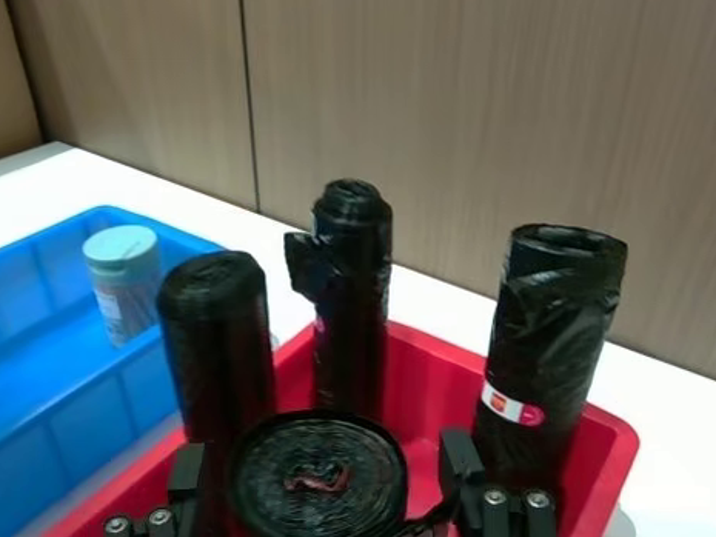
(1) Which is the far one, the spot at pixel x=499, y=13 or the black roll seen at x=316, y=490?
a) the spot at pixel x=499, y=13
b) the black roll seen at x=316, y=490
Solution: a
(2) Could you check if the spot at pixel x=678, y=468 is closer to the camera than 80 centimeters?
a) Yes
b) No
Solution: a
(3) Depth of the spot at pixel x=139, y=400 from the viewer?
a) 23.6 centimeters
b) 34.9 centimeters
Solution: b
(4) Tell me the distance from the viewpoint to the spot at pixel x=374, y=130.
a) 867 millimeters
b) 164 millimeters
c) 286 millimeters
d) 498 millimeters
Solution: d
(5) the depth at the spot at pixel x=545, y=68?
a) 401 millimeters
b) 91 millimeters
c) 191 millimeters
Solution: a
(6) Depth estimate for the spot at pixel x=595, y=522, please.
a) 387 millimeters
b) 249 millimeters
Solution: b
